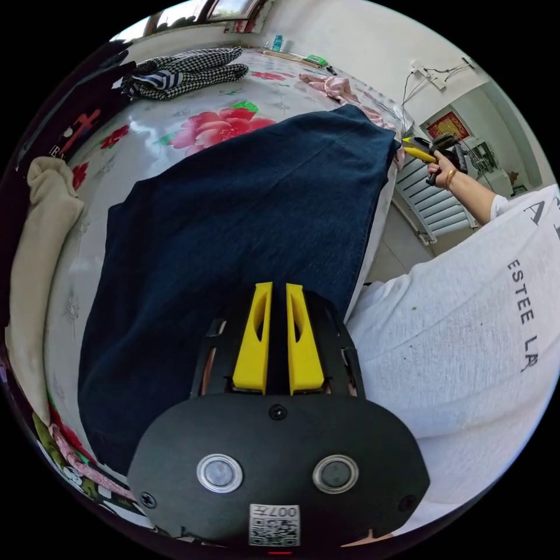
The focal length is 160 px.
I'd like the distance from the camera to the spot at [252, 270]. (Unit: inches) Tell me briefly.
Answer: Relative to the camera, the spot at [252, 270] sits at a depth of 5.5 in.
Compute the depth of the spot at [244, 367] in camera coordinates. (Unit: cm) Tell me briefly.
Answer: Along the camera's viewing axis, the spot at [244, 367] is 6.6 cm out.
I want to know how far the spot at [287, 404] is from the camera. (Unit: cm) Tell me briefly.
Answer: Along the camera's viewing axis, the spot at [287, 404] is 4.8 cm out.
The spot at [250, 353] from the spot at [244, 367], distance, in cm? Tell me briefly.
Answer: The 3D distance between the spot at [250, 353] and the spot at [244, 367] comes to 0.8 cm.
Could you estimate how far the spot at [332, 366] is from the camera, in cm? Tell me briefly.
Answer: The spot at [332, 366] sits 6.7 cm from the camera.
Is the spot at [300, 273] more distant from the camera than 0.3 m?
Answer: No
